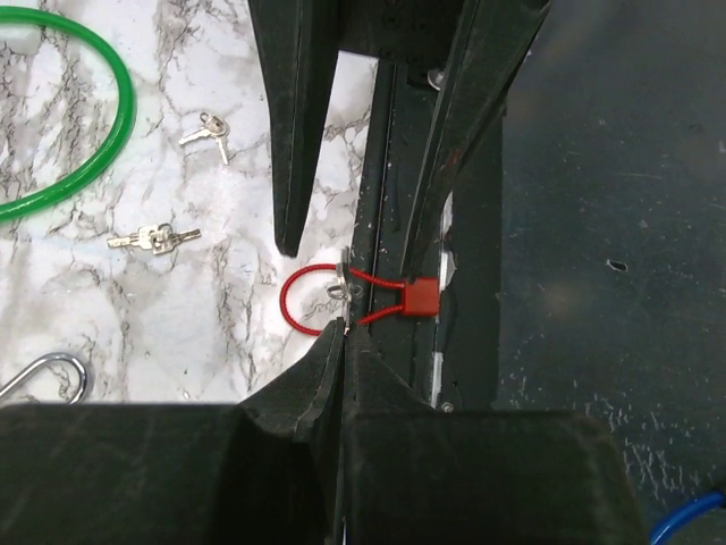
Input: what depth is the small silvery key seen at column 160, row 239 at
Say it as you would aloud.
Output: Thirty-seven centimetres
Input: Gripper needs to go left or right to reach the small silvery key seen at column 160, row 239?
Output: Left
